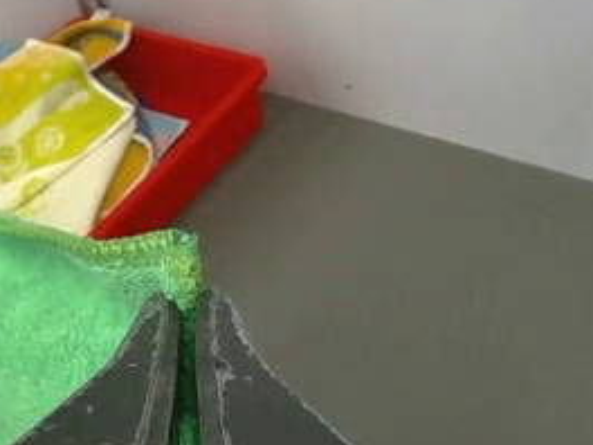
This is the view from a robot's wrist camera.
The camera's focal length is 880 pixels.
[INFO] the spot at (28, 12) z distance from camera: 987 mm.
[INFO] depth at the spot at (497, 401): 679 mm.
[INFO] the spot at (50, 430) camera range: 86 mm.
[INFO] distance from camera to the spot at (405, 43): 830 mm.
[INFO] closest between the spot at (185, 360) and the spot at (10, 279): The spot at (185, 360).
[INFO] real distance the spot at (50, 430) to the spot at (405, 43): 777 mm.
